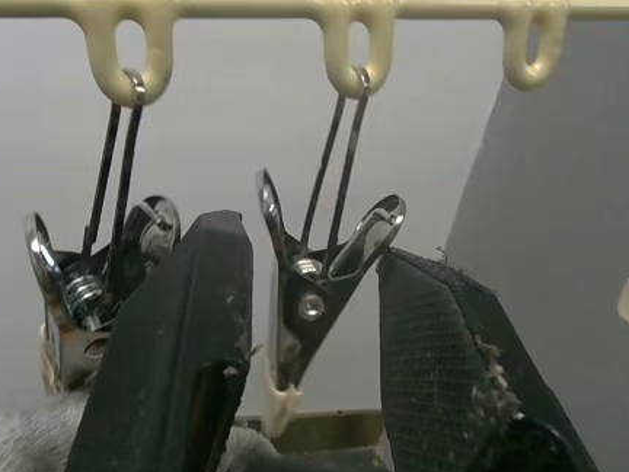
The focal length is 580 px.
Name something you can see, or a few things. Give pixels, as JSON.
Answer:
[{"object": "clip", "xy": [318, 265]}]

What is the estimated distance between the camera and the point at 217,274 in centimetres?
7.8

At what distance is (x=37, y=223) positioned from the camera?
17.4 cm

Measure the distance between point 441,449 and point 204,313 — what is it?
3.4 centimetres

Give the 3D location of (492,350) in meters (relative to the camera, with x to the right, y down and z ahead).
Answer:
(0.022, 0.014, 0.073)

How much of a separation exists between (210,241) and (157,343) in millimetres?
23

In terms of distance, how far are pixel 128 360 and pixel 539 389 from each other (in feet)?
0.16

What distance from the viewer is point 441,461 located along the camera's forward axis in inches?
2.85

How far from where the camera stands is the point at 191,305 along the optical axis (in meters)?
0.07

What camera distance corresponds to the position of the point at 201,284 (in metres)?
0.07

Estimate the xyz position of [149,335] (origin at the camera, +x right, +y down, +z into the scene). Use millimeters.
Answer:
(-20, 12, 67)

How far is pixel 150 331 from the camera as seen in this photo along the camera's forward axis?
6.8 centimetres

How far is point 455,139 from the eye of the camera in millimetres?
760

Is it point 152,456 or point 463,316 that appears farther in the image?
point 463,316

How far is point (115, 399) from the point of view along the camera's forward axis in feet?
0.20

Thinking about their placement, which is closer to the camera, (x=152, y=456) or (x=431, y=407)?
(x=152, y=456)
